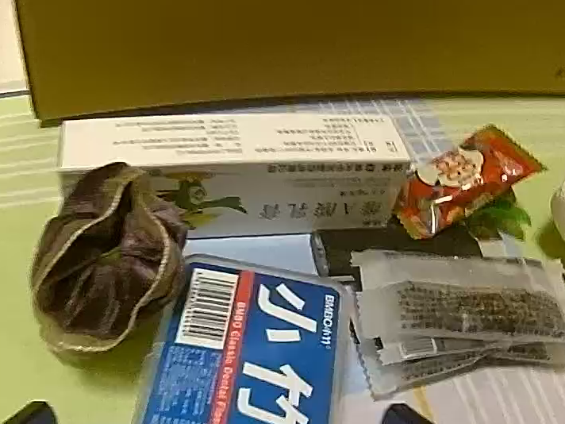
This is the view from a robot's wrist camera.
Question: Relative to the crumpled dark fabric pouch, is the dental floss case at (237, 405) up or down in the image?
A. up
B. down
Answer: B

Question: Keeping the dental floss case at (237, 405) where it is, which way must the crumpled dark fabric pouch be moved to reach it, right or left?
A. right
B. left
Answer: A

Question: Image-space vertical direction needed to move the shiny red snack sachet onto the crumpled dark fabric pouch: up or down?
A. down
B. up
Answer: A

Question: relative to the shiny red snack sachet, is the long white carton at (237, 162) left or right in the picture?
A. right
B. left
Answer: B

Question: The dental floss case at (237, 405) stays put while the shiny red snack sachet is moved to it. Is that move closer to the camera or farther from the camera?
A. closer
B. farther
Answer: A

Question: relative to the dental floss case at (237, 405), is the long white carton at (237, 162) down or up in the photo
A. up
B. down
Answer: A

